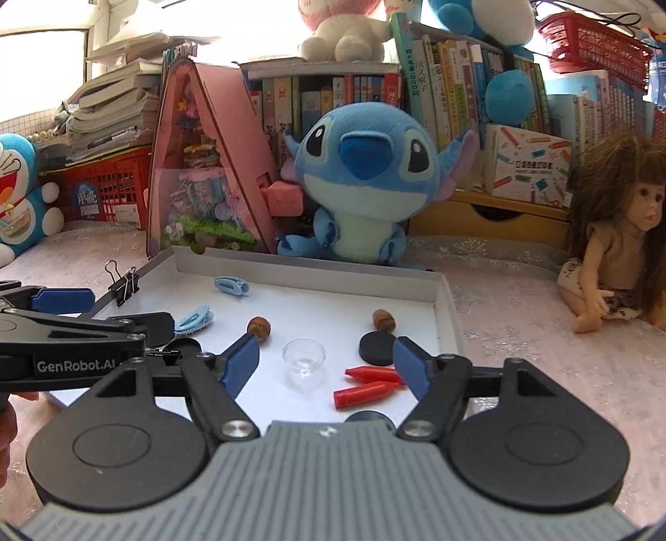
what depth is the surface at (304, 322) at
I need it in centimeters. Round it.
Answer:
27 cm
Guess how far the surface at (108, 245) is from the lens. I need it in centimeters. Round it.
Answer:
40 cm
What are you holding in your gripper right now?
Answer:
My gripper is open and isn't holding anything.
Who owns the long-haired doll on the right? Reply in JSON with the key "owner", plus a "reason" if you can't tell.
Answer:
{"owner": null, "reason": "The photo doesn't show who owns the doll."}
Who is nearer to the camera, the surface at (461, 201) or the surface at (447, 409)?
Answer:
The surface at (447, 409)
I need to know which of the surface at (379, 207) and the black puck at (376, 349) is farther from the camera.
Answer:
The surface at (379, 207)
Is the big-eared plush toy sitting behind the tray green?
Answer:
No, it's blue.
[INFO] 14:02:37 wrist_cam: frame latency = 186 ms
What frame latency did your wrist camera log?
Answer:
The logged frame latency was 186 ms.
